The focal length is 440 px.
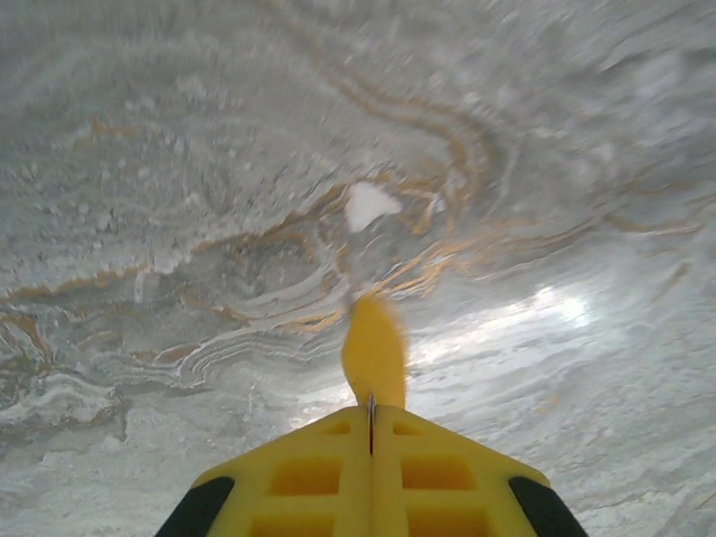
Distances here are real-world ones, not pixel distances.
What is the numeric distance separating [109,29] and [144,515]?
18.7cm

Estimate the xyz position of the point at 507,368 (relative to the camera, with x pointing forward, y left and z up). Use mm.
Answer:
(198, -65, -45)

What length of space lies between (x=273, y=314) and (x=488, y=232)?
0.309ft

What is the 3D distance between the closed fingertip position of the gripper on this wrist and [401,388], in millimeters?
100

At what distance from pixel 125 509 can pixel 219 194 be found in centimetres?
13.7

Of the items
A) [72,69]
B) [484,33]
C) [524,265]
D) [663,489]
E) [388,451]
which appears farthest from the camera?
[663,489]

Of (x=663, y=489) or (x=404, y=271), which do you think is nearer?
(x=404, y=271)

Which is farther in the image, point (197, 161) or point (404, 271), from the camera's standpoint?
point (404, 271)

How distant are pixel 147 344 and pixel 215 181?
6.8 centimetres

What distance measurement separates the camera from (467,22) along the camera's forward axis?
0.164m

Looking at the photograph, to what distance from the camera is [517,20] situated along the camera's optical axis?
16.7cm

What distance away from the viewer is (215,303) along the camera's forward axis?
16.9 centimetres

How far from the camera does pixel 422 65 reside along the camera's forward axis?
164 mm

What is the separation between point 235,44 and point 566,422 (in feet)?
0.711

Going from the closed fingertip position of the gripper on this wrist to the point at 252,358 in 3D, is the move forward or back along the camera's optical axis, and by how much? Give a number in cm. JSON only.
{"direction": "forward", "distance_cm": 8.3}

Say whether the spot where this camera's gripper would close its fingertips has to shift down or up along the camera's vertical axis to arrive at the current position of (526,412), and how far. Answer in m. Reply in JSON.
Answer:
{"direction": "down", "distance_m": 0.032}

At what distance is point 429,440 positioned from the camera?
7.4 centimetres

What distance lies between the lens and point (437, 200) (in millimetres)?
176

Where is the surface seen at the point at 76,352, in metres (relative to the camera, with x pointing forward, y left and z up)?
(0.164, 0.108, -0.032)

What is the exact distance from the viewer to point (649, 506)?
9.09 inches

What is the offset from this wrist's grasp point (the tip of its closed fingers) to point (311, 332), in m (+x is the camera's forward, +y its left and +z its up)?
(0.086, 0.022, 0.009)

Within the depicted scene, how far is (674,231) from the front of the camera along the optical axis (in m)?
0.198

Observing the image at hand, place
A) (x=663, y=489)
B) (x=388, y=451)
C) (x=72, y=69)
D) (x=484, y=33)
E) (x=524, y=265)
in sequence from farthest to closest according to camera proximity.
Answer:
(x=663, y=489) → (x=524, y=265) → (x=484, y=33) → (x=72, y=69) → (x=388, y=451)

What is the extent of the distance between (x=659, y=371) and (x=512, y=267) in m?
0.100

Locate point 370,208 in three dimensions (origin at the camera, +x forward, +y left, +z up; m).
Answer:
(0.172, -0.003, 0.024)

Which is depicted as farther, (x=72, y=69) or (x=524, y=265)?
(x=524, y=265)

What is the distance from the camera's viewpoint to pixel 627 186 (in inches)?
7.45
